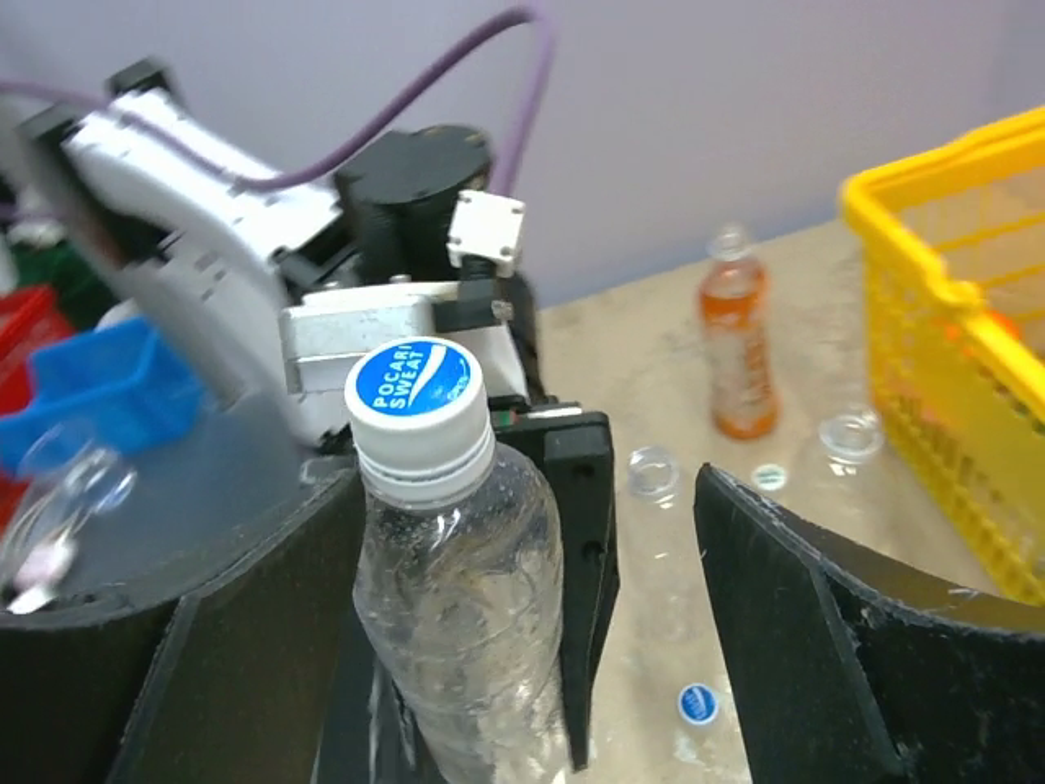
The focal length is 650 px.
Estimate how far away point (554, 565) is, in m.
0.172
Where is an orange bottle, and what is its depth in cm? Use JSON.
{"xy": [730, 298], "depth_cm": 50.6}
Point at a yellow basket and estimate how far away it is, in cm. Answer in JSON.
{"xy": [949, 219], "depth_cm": 48.1}
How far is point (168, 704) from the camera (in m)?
0.068
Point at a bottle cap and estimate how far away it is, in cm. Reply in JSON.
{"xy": [698, 703], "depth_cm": 47.2}
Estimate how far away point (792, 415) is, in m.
0.629
